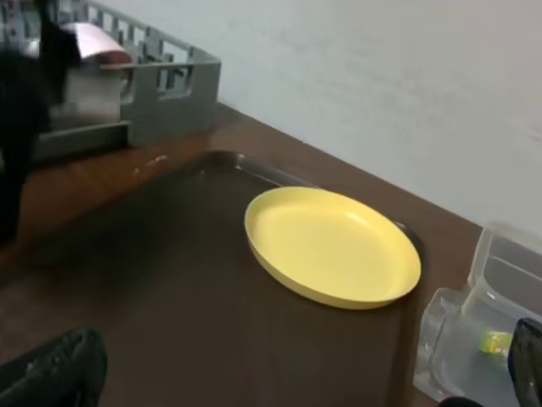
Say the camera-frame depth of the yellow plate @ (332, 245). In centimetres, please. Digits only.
42.8
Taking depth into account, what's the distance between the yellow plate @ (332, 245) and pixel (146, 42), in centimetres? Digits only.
46.3
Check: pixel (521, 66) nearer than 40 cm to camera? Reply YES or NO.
NO
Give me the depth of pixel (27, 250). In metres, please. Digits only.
0.332
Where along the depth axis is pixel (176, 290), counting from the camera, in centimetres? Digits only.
33.1
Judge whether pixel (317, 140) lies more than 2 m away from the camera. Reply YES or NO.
NO
